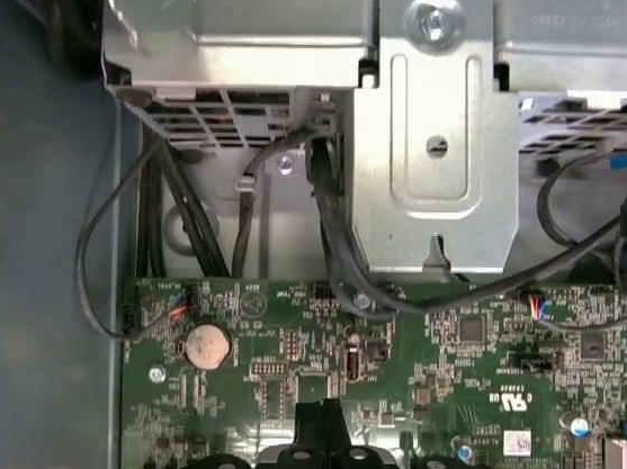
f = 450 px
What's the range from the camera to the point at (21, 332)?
12.7 cm

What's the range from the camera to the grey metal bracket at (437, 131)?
13.0 cm

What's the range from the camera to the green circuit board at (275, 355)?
20.6 cm

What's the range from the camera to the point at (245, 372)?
20.5 cm

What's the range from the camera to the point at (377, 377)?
20.9 cm

